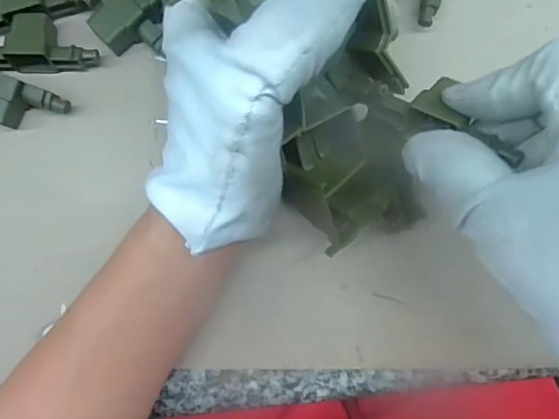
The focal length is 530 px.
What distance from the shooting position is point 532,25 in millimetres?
294

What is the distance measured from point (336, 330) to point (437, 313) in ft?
0.167

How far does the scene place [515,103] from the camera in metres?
0.192

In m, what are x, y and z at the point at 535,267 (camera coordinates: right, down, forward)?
(0.080, 0.019, 0.174)

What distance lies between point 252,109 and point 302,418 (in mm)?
268

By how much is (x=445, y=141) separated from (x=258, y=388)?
14.7 cm

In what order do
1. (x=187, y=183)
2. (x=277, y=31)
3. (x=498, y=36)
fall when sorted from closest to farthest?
(x=277, y=31) → (x=187, y=183) → (x=498, y=36)

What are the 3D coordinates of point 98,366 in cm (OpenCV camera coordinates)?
(-7.5, 6.5, 21.1)

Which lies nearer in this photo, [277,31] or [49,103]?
[277,31]

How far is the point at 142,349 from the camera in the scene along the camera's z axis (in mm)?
219

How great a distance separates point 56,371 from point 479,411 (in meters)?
0.289

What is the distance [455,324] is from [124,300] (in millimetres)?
162

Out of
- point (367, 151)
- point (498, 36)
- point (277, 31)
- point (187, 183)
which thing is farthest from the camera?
point (498, 36)

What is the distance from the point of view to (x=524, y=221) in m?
0.174

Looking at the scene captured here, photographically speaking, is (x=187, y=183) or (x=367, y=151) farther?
(x=367, y=151)

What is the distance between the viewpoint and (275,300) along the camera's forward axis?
264 millimetres

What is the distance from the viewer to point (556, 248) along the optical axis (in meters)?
0.168

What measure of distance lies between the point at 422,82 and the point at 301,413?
0.769 ft

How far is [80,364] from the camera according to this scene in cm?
20.8

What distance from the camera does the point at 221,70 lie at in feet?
0.579

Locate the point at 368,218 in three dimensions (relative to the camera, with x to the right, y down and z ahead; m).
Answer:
(0.041, 0.005, 0.253)

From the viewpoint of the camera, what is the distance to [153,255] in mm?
209
